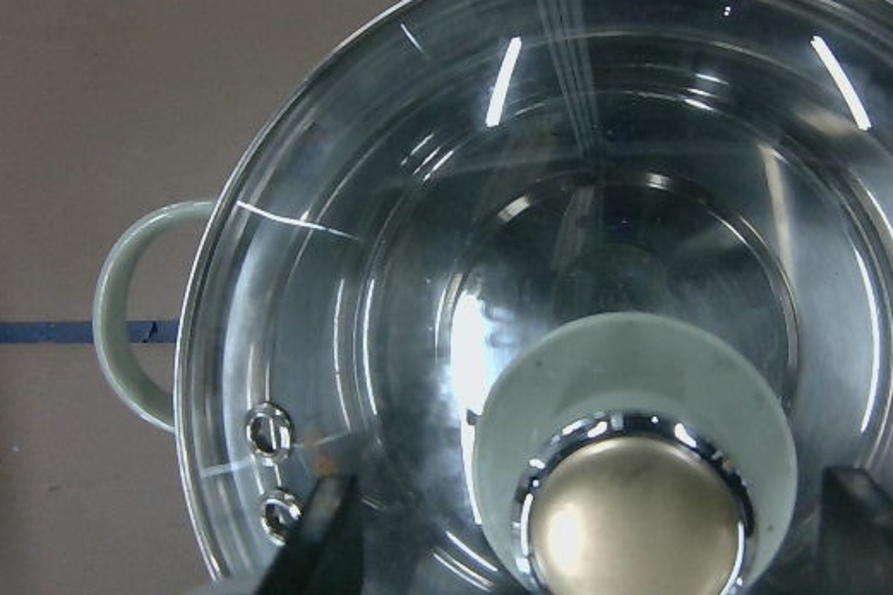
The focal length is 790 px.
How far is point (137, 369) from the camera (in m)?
0.236
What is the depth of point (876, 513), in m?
0.127
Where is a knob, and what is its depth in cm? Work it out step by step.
Position in the image: (641, 530)
Opposite edges: (525, 525), (744, 525)
Size in pixels = 744 − 525 = 219 px
True size ≈ 4.0 cm
Distance = focal length × true size / size in pixels = 790 × 4.0 / 219 = 14.4 cm
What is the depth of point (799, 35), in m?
0.203
